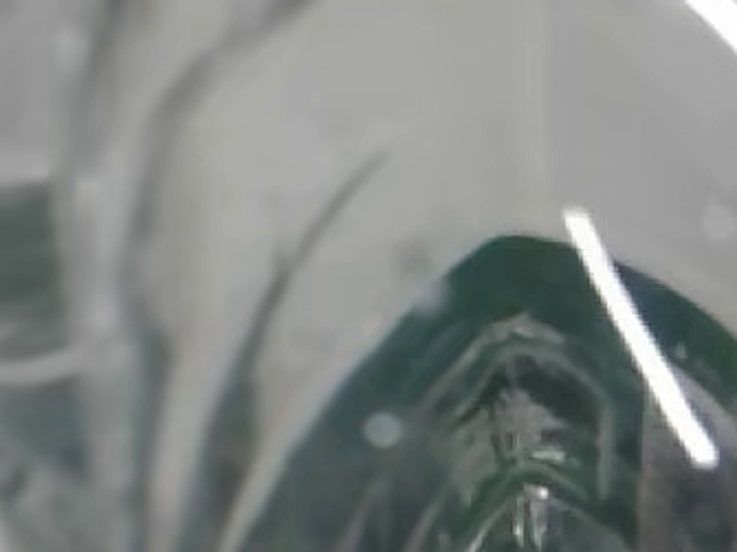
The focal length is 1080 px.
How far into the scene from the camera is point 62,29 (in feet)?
1.130

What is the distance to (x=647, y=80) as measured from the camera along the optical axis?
1.134ft

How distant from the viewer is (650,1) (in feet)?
1.150

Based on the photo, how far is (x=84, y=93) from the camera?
1.115 ft
